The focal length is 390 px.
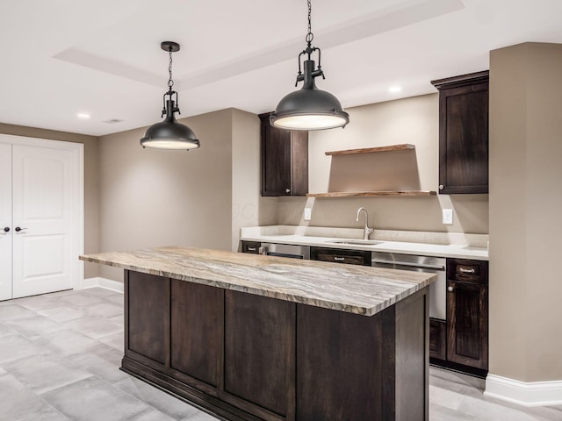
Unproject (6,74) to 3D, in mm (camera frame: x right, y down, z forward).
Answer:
(-2288, -1131, 3264)

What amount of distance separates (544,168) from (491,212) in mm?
426

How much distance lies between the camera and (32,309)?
4883 mm

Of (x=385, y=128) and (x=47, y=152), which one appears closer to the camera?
(x=385, y=128)

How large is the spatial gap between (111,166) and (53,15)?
4.00 metres

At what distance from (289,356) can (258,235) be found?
2.61 m

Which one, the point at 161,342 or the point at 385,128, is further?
the point at 385,128

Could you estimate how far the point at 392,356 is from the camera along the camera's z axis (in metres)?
1.76

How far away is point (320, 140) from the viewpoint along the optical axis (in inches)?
181

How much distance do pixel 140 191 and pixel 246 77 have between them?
2900 millimetres

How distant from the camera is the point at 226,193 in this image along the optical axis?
442 cm

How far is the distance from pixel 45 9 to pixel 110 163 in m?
4.11

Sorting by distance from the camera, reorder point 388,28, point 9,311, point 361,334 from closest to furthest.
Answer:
point 361,334, point 388,28, point 9,311

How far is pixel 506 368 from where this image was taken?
2680mm

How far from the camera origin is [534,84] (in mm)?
2605

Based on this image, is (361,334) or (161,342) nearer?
(361,334)

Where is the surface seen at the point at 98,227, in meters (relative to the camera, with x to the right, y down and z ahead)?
(-2.91, 0.27, 6.26)

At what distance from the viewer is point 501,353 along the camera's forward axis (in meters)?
2.70

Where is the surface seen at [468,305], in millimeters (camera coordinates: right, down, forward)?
(1405, 714, 2934)

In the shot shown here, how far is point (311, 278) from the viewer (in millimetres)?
2100

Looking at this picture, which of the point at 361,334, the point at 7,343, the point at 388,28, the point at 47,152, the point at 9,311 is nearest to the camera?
the point at 361,334

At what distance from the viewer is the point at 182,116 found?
485 cm

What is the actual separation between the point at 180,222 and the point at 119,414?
2.74 meters
